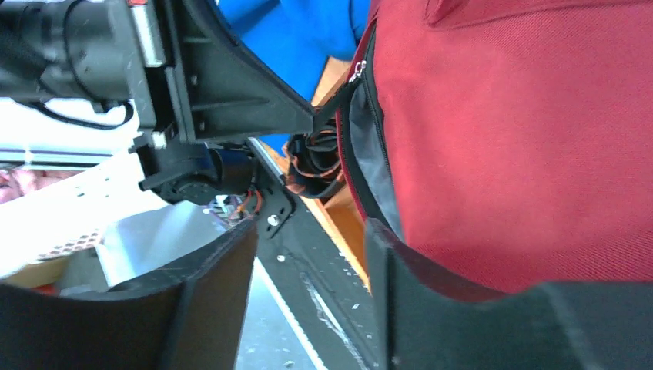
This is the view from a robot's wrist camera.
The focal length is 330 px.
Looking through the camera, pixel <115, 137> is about 24.6 in away.
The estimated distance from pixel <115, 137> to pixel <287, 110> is 21.6 in.
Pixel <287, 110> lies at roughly 8.7 in from the camera.
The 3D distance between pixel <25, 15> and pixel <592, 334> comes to 10.3 in.
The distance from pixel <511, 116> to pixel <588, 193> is 1.9 in.
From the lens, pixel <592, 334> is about 1.2 in away.
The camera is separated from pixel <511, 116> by 6.3 in.
